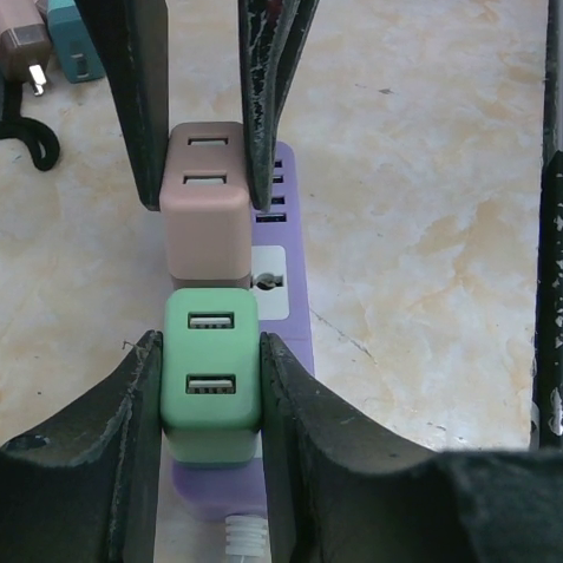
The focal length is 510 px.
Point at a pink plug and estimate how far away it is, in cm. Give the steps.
Position in the image: (208, 200)
Edges: (159, 205), (250, 203)
Apparent span = sqrt((250 - 159)^2 + (205 - 203)^2) = 91 px
Physical span: about 2.5 cm
Depth = focal length * physical span / apparent span = 510 * 2.5 / 91 = 14.0 cm
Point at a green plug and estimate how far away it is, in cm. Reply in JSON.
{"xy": [209, 374], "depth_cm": 12.8}
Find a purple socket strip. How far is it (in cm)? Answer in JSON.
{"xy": [283, 277], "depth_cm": 19.5}
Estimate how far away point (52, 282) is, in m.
0.241
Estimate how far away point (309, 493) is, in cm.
6.0
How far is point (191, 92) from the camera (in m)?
0.309
